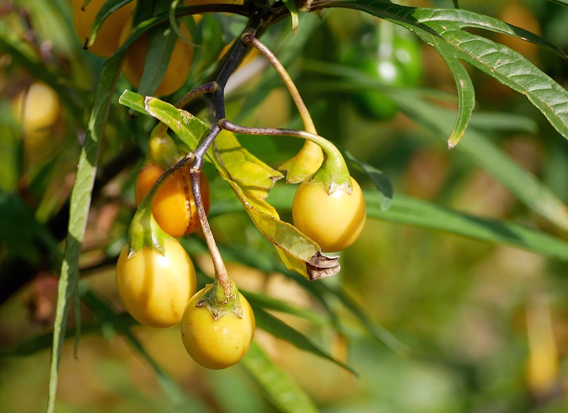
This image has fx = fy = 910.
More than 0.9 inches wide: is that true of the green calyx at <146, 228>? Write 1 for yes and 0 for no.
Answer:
0
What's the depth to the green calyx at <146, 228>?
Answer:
The camera is 8 inches from the green calyx at <146, 228>.
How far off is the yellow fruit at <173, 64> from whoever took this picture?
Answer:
The depth is 9 inches.
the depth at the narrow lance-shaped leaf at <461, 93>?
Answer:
Its depth is about 7 inches.
